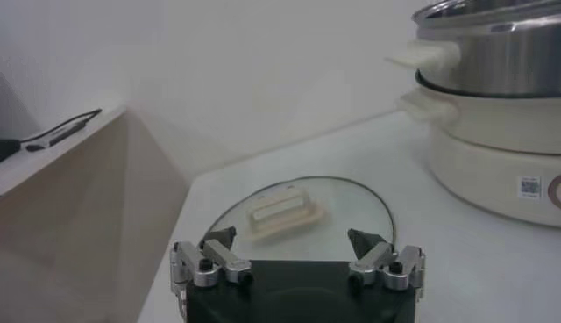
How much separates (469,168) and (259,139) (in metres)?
0.433

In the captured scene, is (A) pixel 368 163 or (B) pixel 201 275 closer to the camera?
(B) pixel 201 275

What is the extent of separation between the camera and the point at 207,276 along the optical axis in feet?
0.462

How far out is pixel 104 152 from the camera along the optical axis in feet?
2.156

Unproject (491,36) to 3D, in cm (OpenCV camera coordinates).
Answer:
(17.7, -10.6, 24.1)

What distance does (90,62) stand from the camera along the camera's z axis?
0.576 metres

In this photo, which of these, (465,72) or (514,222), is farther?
(514,222)

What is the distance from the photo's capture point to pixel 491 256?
0.289 meters

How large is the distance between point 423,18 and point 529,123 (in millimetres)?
143

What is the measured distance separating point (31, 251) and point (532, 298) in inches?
40.43

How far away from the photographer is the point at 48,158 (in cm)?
38.7

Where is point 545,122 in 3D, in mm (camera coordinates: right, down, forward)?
(225, -34, 243)

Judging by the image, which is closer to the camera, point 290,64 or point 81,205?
point 290,64

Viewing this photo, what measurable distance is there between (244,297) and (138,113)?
599mm

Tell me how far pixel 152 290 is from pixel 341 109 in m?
0.492

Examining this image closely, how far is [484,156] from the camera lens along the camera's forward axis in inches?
11.87

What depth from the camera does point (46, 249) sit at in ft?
2.493

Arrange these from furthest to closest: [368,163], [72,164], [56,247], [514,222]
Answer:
[56,247]
[72,164]
[368,163]
[514,222]

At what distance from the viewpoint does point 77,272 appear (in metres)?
0.799

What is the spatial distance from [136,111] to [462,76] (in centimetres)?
60.1

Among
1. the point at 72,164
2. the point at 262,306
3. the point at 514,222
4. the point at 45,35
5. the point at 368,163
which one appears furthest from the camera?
the point at 72,164

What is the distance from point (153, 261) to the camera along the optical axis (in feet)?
2.615

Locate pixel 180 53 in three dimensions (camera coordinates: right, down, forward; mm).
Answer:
(-204, -220, 576)
